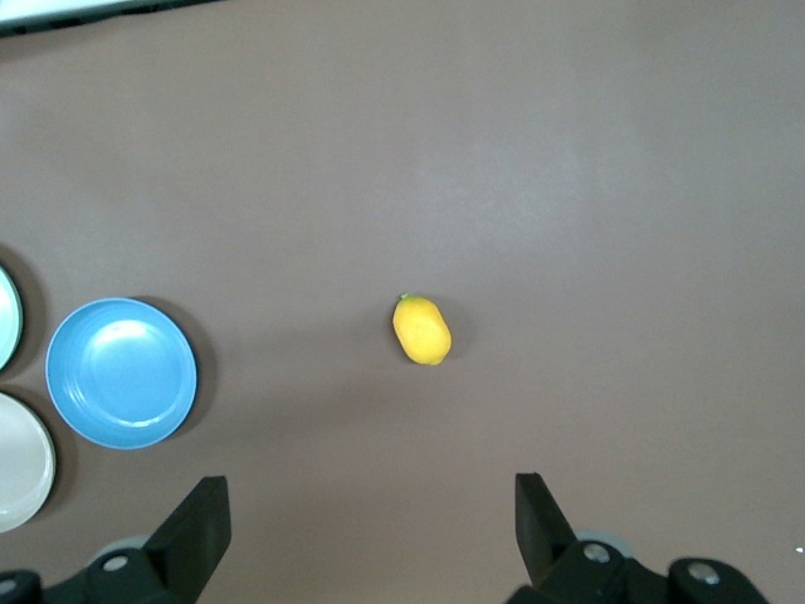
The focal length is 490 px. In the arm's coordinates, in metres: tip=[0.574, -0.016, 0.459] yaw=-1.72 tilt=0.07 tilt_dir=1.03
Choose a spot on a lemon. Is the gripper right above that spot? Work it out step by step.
Lemon: pixel (420, 327)
Where the gripper would land: (415, 324)
Error right in the picture: about 0.006 m
Error up in the picture: about -0.004 m
Picture right, in the arm's axes = (cos(yaw), sin(yaw)) = (cos(-1.72), sin(-1.72)) = (-0.149, -0.989)
Picture up, in the arm's axes = (-sin(yaw), cos(yaw)) = (0.989, -0.149)
Move = error right * picture right + error up * picture up = 0.006 * (-0.149, -0.989) + (-0.004) * (0.989, -0.149) = (-0.005, -0.005) m
Target = tip + move = (0.574, -0.016) + (-0.005, -0.005) = (0.569, -0.021) m
Length of the move = sqrt((-0.005)^2 + (-0.005)^2) = 0.007 m
Lined up (within 0.02 m)? 0.007 < 0.02, so yes
